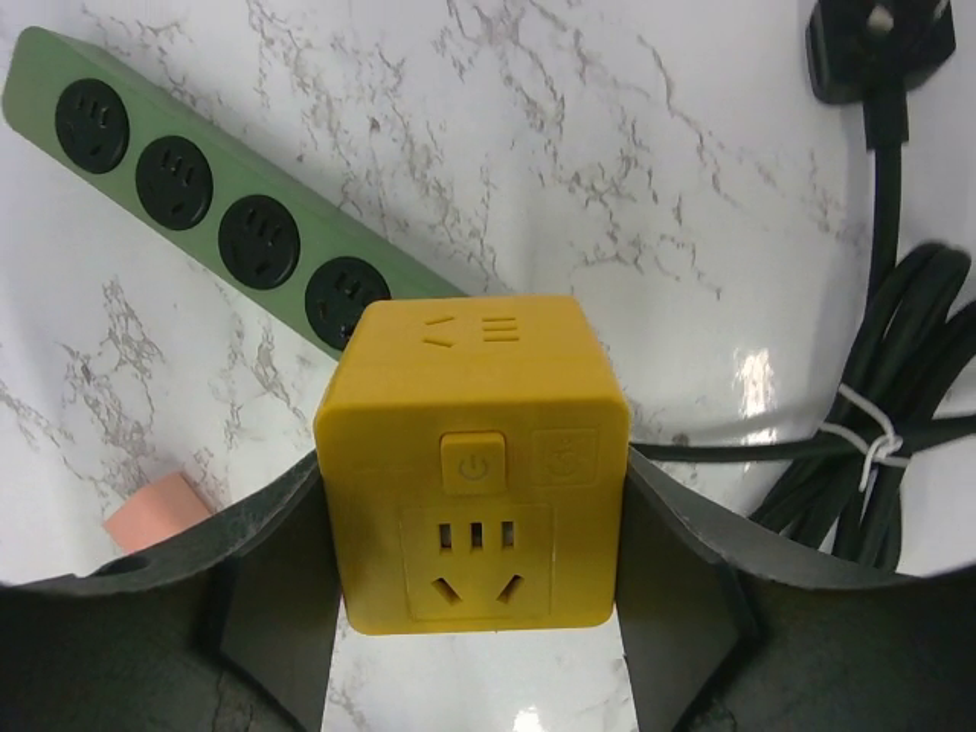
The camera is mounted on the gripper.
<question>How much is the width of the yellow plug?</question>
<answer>58 millimeters</answer>
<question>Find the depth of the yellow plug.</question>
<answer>109 millimeters</answer>
